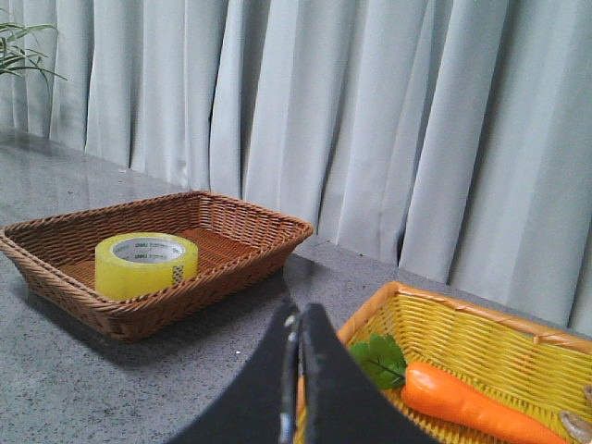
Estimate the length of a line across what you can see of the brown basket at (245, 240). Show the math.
Real size ≈ 31.7 cm
Edges: (30, 290), (302, 240)
Apparent size = √((302 − 30)² + (290 − 240)²) = 277 px
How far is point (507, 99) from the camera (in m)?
0.613
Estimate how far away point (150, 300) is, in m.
0.408
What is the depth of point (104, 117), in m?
1.088
